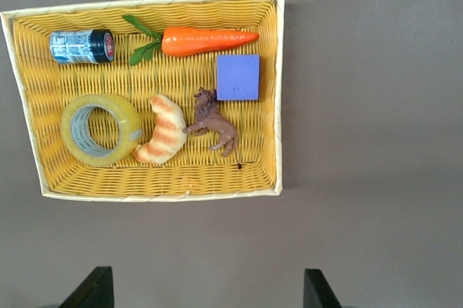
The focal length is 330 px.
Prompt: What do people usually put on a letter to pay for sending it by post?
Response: A postage stamp

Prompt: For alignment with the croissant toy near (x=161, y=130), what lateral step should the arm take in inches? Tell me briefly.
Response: Something like 3.9 inches to the left.

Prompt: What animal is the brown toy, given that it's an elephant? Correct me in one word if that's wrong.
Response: Lion

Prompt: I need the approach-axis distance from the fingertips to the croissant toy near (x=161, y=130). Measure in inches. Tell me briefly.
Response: That'd be 14.2 inches.

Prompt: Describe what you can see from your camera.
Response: A yellow woven basket sits on a plain grey surface, holding several items, including a toy carrot, a roll of tape, a croissant-shaped item, a brown animal figure, a blue-purple block and a small dark cylinder with a label. Two dark gripper fingers show at the bottom edge of the view.

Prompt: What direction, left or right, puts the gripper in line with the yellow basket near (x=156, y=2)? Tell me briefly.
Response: Left, no doubt.

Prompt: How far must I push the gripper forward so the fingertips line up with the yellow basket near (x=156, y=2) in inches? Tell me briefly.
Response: About 11.8 inches along the axis.

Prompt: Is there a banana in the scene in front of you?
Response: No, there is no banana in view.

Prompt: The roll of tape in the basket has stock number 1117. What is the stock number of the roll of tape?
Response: The roll of tape's stock number is 1117.

